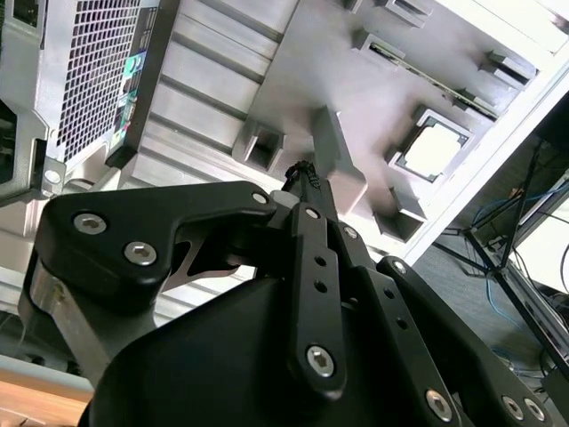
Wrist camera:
At what distance from the camera does the point at (260, 236) appear (metres)? -> Approx. 0.12 metres.
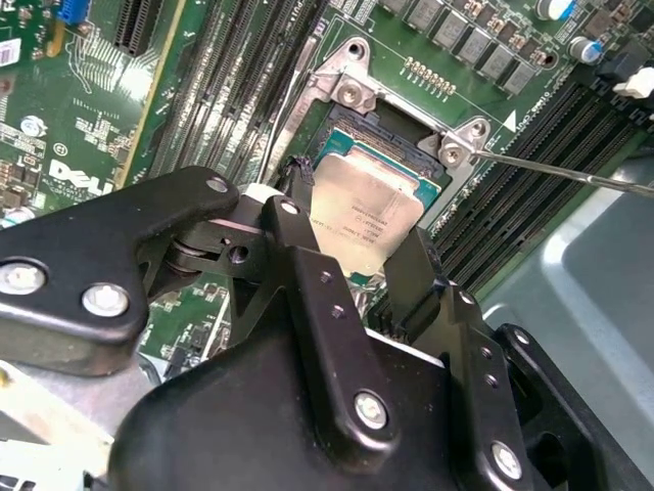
At what distance from the camera does the point at (338, 306) appear (metres)? -> Approx. 0.08 metres.
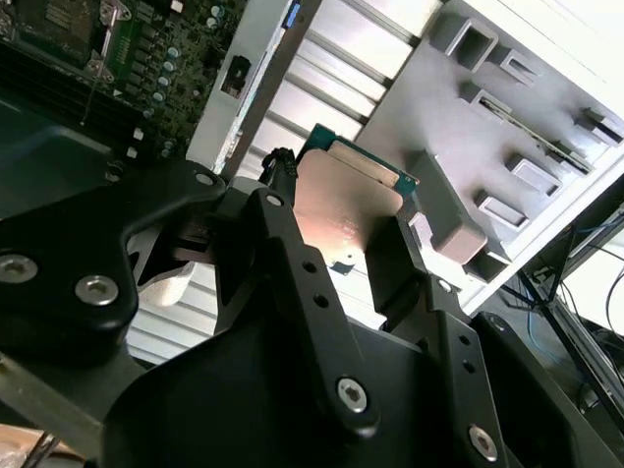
At what distance from the camera does the point at (126, 189) appear (metres)? -> Approx. 0.09 metres.
